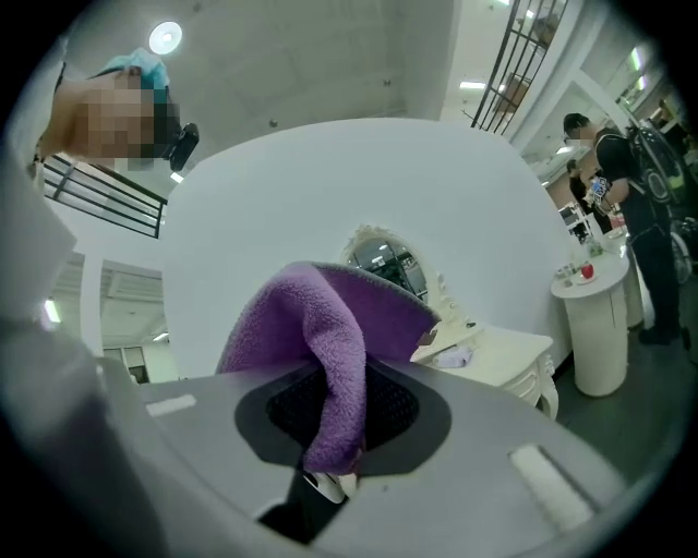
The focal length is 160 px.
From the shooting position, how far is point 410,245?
0.917 m

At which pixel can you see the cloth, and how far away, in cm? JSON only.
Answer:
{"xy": [317, 326], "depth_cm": 8.7}

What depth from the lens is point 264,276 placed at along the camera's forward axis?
104.8cm

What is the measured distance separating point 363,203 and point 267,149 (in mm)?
1219

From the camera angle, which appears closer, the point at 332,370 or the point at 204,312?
the point at 332,370

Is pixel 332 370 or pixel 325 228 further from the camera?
pixel 325 228

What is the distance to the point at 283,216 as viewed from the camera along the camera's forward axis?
3.635 ft

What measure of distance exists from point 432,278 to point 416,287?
10.6cm

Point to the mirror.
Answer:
(385,258)

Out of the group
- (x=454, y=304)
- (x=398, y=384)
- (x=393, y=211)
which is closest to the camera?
(x=398, y=384)

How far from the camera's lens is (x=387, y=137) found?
3.656 feet

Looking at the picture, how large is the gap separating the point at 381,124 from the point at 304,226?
117.2 cm

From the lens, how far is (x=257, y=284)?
1.045 metres

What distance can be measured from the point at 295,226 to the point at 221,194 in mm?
1025

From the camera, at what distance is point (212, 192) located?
134.6cm

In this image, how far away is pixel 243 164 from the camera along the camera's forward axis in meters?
1.333

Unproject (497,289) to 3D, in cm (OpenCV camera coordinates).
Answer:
(90.9, 9.8, 79.8)

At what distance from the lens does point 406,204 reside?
98.1 centimetres

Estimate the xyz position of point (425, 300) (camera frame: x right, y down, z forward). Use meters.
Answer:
(0.447, 0.156, 0.894)
